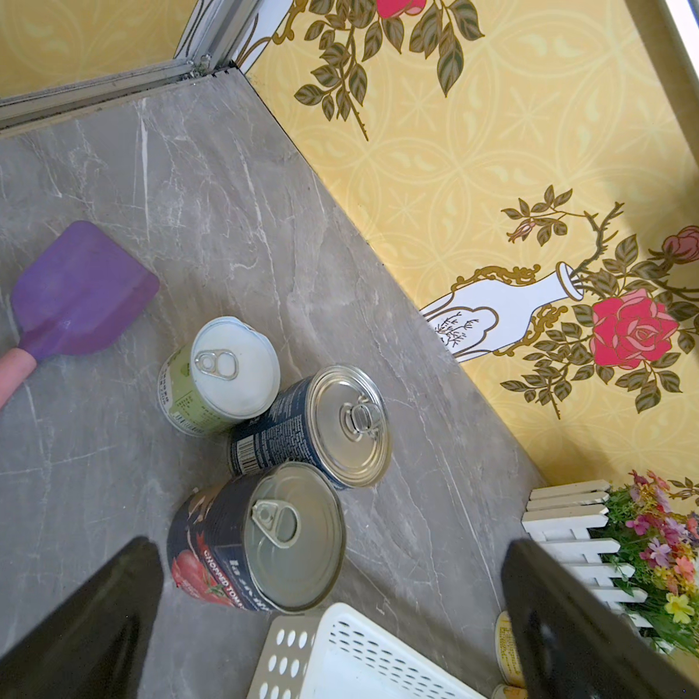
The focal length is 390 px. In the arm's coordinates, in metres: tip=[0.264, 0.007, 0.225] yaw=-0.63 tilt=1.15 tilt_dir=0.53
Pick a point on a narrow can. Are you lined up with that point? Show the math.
Narrow can: at (259, 532)
Where the gripper would land if lowered straight down: (87, 571)
Offset right in the image ≈ 0.055 m
Offset up in the image ≈ 0.016 m
Image right, in the arm's axes = (cos(yaw), sin(yaw)) = (cos(-0.63), sin(-0.63)) = (0.808, -0.589)
Image up, in the arm's axes = (-sin(yaw), cos(yaw)) = (0.589, 0.808)
Move = offset right × image right + offset up × image up = 0.055 × (0.808, -0.589) + 0.016 × (0.589, 0.808) = (0.054, -0.019) m
Goal = tip + move = (0.264, 0.007) + (0.054, -0.019) = (0.318, -0.012) m
Length of the move = √(0.054² + (-0.019)²) = 0.057 m
Lined up (within 0.02 m)? 0.057 ≥ 0.02, so no
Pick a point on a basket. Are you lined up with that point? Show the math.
Basket: at (367, 656)
Where the gripper would land if lowered straight down: (87, 571)
Offset right in the image ≈ 0.222 m
Offset up in the image ≈ -0.058 m
Image right, in the arm's axes = (cos(yaw), sin(yaw)) = (cos(-0.63), sin(-0.63)) = (0.808, -0.589)
Image up, in the arm's axes = (-sin(yaw), cos(yaw)) = (0.589, 0.808)
Move = offset right × image right + offset up × image up = 0.222 × (0.808, -0.589) + (-0.058) × (0.589, 0.808) = (0.145, -0.178) m
Goal = tip + move = (0.264, 0.007) + (0.145, -0.178) = (0.409, -0.171) m
Length of the move = √(0.145² + (-0.178)²) = 0.230 m
Lined up (within 0.02 m)? 0.230 ≥ 0.02, so no
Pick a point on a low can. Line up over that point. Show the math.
Low can: at (220, 377)
Where the gripper would land if lowered straight down: (87, 571)
Offset right in the image ≈ 0.042 m
Offset up in the image ≈ 0.115 m
Image right, in the arm's axes = (cos(yaw), sin(yaw)) = (cos(-0.63), sin(-0.63)) = (0.808, -0.589)
Image up, in the arm's axes = (-sin(yaw), cos(yaw)) = (0.589, 0.808)
Move = offset right × image right + offset up × image up = 0.042 × (0.808, -0.589) + 0.115 × (0.589, 0.808) = (0.102, 0.068) m
Goal = tip + move = (0.264, 0.007) + (0.102, 0.068) = (0.366, 0.075) m
Length of the move = √(0.102² + 0.068²) = 0.123 m
Lined up before moving (within 0.02 m)? 0.123 ≥ 0.02, so no
